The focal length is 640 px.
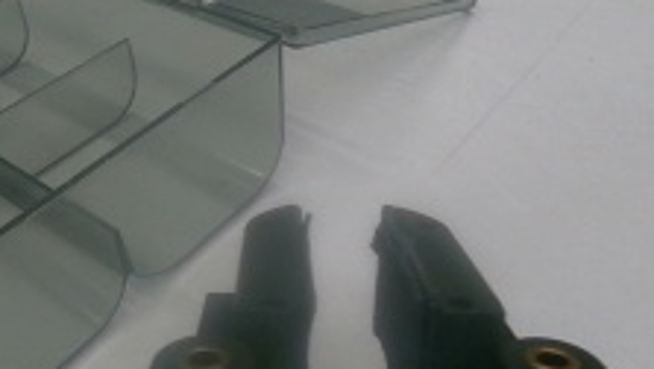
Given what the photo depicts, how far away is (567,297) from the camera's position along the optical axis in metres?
0.158

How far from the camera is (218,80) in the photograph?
0.146m

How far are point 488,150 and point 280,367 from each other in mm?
140

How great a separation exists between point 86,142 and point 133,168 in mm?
78

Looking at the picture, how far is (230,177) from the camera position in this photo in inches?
6.55

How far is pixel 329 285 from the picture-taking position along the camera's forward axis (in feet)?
0.522

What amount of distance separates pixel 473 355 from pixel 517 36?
7.87 inches

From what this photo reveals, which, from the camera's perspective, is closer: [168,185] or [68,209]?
[68,209]

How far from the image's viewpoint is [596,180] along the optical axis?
0.190m

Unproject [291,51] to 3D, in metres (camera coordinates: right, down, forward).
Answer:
(-0.013, -0.049, 0.242)

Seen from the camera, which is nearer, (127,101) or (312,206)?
(312,206)

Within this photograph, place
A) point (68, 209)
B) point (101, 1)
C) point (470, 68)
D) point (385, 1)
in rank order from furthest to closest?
point (385, 1), point (470, 68), point (101, 1), point (68, 209)

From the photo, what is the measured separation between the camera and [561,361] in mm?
70

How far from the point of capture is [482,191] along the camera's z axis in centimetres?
18.6

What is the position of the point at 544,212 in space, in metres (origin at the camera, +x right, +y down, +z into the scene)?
(0.060, 0.008, 0.180)

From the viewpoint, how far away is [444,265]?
0.082m

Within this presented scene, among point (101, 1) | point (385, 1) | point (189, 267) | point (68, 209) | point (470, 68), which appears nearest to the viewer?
point (68, 209)

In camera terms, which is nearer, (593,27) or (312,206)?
(312,206)

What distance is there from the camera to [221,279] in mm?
159

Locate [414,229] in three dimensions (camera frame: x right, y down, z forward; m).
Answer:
(0.012, 0.007, 0.091)

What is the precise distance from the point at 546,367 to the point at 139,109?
0.174 meters

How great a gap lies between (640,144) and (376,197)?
3.35 inches

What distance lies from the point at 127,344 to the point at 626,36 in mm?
211
